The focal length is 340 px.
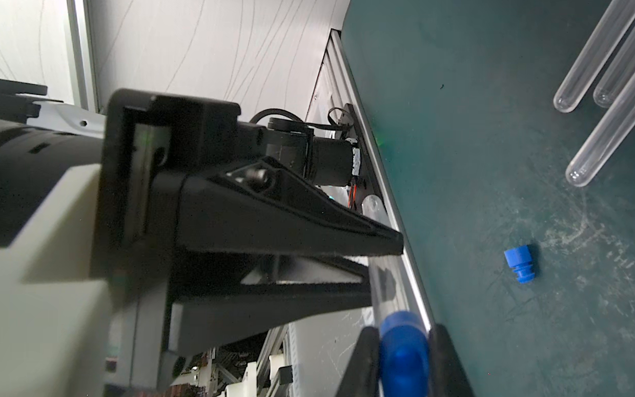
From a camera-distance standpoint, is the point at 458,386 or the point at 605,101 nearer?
the point at 458,386

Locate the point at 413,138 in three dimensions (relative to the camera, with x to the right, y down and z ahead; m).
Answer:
(0.104, -0.060, 0.352)

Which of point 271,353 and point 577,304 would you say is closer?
point 577,304

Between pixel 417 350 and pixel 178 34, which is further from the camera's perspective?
pixel 178 34

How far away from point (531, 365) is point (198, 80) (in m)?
0.68

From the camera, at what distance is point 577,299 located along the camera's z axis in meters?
0.18

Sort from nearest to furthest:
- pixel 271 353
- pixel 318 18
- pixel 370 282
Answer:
pixel 370 282 → pixel 318 18 → pixel 271 353

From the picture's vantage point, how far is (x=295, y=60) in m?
0.68

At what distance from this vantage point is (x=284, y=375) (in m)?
0.74

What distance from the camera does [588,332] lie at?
6.74 inches

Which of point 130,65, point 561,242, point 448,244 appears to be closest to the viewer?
point 561,242

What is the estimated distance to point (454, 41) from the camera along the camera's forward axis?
0.954 ft

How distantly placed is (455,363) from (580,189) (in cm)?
15.9

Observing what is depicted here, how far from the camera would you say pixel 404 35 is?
1.259ft

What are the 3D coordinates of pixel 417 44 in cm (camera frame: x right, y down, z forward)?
(11.1, -15.9, 35.4)

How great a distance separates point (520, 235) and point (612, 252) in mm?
61

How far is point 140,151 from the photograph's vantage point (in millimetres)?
129

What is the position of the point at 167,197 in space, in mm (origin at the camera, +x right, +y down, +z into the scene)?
(-46, -1, 126)

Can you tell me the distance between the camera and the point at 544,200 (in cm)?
19.8

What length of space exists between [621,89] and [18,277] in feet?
0.77

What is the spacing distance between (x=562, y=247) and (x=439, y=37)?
0.22m

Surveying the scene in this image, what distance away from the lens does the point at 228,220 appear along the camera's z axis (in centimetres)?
12.6

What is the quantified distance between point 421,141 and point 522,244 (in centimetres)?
15.3
